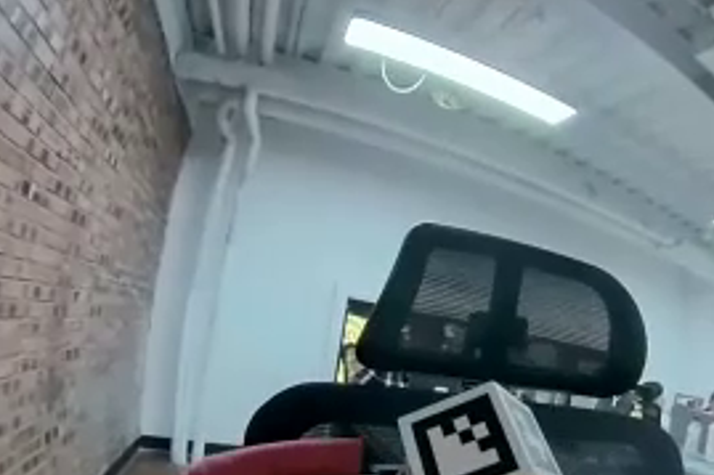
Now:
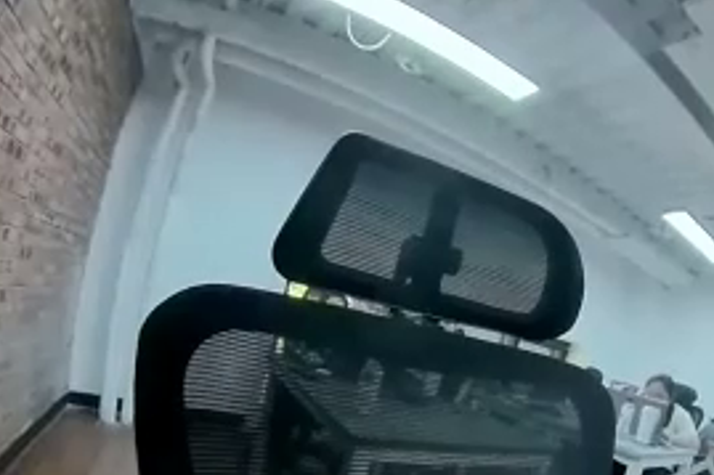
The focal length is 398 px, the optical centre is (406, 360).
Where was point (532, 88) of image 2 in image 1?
[569, 111]
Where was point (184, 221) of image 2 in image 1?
[242, 269]
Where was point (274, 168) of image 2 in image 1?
[323, 210]
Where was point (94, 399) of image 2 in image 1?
[165, 442]
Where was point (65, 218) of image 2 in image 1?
[129, 276]
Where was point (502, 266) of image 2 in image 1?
[566, 328]
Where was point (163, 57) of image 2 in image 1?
[208, 115]
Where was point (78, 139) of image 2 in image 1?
[136, 200]
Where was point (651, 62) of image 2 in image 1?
[684, 70]
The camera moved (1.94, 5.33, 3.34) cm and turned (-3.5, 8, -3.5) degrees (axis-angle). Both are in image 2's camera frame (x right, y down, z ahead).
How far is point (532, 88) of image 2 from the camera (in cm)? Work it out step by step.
Same point in image 1: (569, 111)
Lens distortion: too large to triangulate
Estimated depth ≈ 173.9 cm
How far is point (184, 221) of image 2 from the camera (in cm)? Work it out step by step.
Same point in image 1: (242, 269)
Lens distortion: too large to triangulate
Estimated depth ≈ 234.7 cm
